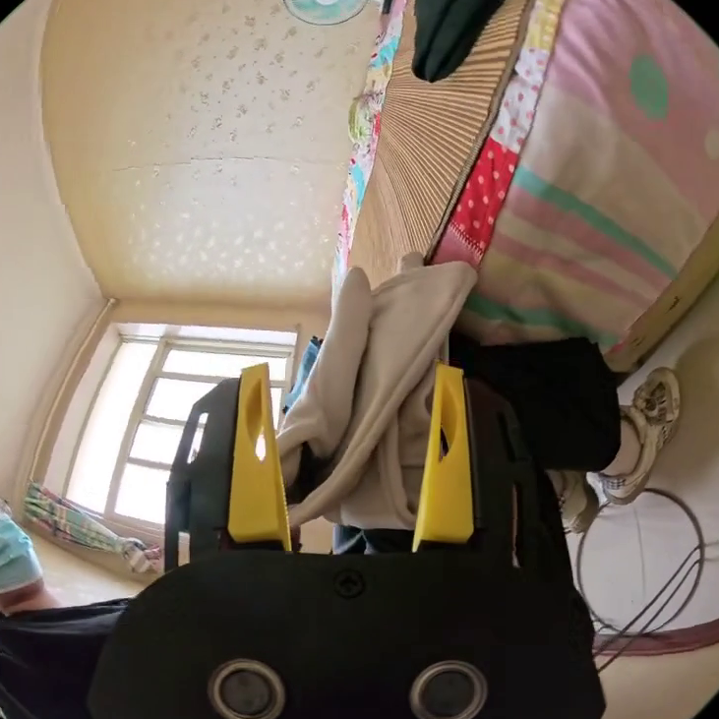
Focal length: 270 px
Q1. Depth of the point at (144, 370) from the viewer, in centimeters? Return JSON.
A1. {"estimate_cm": 259.4}

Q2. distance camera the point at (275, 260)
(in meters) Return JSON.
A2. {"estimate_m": 2.602}

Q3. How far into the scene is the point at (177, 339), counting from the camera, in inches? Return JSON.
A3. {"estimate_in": 113.1}

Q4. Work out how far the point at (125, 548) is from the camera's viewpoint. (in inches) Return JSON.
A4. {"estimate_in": 48.9}

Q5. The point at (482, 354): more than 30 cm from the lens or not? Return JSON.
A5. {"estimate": true}

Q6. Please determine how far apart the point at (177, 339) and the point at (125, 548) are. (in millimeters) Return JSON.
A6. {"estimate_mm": 2355}

